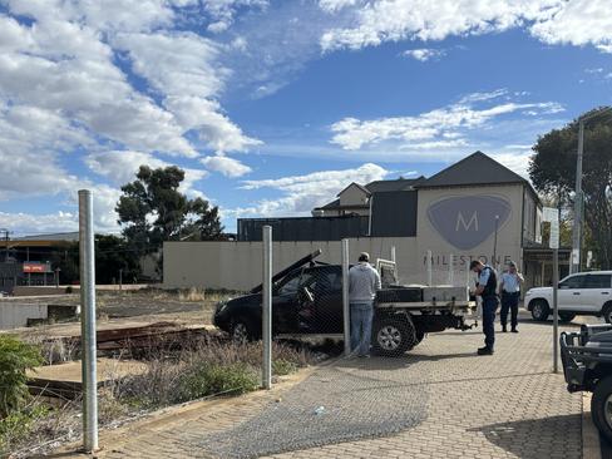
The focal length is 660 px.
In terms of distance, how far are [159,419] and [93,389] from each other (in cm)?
134

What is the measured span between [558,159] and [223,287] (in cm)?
2519

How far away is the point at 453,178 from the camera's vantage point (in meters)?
40.2

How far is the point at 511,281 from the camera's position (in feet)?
53.4

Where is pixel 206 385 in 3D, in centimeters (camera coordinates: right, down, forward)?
(-117, 184, 781)

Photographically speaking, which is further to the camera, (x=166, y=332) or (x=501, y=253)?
(x=501, y=253)

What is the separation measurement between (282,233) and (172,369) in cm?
3983

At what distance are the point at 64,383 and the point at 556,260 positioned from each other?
23.2ft

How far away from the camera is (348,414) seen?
692 cm

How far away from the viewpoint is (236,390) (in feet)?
25.7

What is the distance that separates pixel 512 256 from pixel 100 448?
114 ft

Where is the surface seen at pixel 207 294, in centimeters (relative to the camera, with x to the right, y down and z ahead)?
(-659, 432, 4441)

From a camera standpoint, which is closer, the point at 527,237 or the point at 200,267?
the point at 527,237

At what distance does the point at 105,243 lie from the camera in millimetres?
69063

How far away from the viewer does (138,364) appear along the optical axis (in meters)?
9.89

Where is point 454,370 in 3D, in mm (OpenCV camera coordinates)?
(2208, 2096, 9859)

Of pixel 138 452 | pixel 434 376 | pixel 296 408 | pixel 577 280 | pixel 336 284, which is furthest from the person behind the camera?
pixel 577 280

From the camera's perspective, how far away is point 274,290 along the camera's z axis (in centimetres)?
1225

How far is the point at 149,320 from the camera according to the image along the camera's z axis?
2116cm

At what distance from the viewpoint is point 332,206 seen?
5988 cm

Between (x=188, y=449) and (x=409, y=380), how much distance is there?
162 inches

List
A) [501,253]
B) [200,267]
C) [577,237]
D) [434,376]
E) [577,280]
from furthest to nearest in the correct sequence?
[200,267], [501,253], [577,237], [577,280], [434,376]

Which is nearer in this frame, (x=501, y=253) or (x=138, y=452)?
(x=138, y=452)
